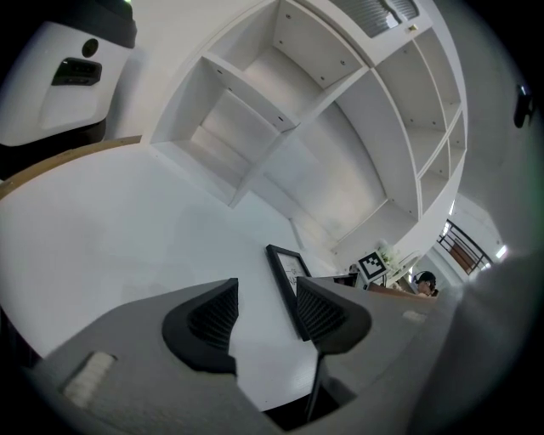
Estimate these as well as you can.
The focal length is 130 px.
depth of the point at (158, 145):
24 centimeters
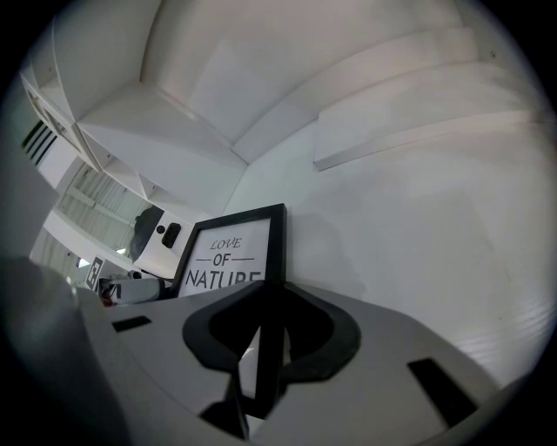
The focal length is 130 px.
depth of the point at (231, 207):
33 centimeters
